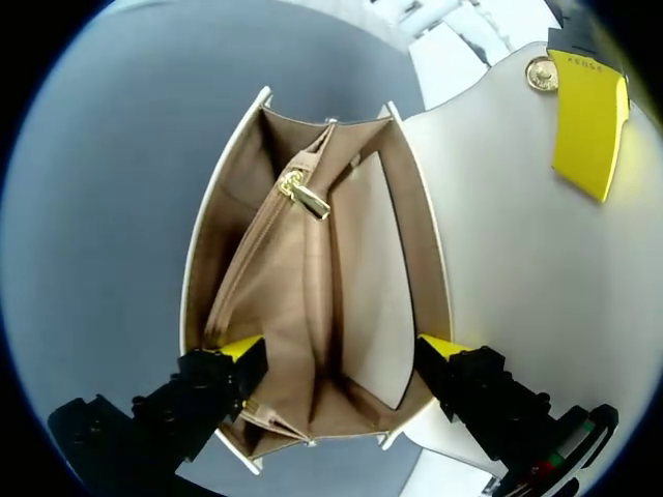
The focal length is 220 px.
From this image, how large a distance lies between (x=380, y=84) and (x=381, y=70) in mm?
51

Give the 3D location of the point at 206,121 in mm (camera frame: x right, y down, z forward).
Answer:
(-128, -128, 149)

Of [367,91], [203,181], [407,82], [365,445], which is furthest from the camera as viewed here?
[407,82]

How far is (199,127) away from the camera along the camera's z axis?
14.6 cm

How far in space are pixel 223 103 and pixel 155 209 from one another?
12.4 centimetres

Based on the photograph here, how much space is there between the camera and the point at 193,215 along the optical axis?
0.479 ft

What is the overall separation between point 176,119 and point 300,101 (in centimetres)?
13.8

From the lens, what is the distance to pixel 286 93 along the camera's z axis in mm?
193

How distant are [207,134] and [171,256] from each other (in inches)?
4.49

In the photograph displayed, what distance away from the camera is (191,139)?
14.2cm

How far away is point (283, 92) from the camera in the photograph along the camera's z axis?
191 millimetres

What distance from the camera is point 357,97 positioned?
247 millimetres

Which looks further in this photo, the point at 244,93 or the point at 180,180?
the point at 244,93

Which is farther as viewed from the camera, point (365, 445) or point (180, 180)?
point (365, 445)

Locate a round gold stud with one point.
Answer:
[539, 72]

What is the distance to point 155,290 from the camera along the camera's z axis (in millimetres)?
125

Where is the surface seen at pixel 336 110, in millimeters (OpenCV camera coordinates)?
(-8, -180, 226)

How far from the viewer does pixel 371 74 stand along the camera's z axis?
0.270 meters
